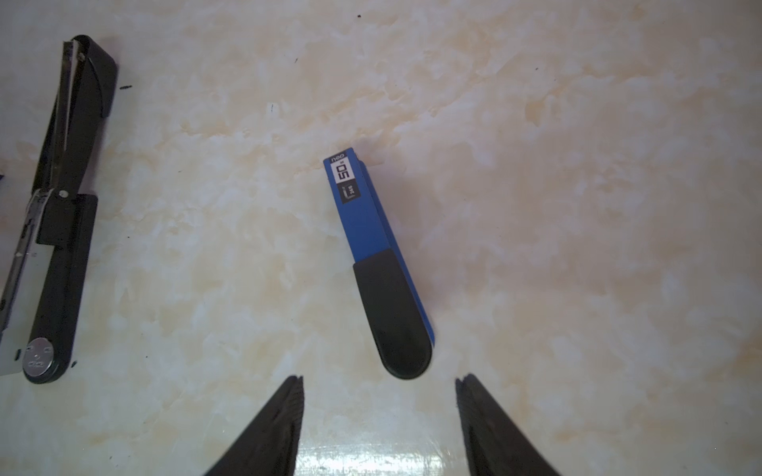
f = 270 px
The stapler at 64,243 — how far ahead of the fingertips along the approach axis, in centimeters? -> Around 14.6 cm
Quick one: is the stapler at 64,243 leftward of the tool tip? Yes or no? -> Yes
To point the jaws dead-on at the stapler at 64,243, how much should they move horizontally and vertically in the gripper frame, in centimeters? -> Left: 27.1 cm, down: 2.0 cm
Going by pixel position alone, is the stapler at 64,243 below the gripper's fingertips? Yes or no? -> No
